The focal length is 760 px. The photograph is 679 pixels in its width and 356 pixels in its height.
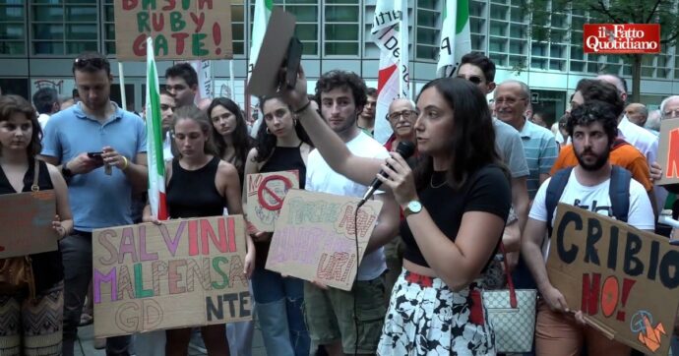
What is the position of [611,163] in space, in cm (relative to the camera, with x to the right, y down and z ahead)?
(154, -8, 429)

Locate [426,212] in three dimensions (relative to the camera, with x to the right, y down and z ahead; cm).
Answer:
(31, 13, 274)

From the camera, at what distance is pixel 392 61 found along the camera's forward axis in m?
6.54

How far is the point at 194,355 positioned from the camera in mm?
6160

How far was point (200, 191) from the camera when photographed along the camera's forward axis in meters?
4.73

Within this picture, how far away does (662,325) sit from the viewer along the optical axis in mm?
3348

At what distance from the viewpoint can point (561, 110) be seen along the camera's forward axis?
34844mm

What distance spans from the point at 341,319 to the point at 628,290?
4.88ft

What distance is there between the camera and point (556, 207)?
3906 mm

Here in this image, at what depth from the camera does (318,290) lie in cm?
426

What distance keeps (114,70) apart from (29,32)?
3349 millimetres

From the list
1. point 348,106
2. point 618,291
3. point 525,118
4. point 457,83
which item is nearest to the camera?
point 457,83

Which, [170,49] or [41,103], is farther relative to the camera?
[41,103]

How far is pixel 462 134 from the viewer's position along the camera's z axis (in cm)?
285

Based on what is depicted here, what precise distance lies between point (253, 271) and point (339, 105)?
1.29 metres

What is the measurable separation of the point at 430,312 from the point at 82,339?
14.8 ft

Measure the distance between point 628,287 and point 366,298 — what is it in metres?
1.34

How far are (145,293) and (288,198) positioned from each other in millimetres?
1041

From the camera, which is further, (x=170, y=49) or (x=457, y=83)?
(x=170, y=49)

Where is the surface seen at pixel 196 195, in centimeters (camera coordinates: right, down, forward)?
(-89, 11, 471)

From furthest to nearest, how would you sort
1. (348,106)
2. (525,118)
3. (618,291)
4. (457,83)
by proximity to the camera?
(525,118)
(348,106)
(618,291)
(457,83)

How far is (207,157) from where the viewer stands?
4.86m

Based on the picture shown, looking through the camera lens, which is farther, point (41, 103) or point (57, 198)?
point (41, 103)
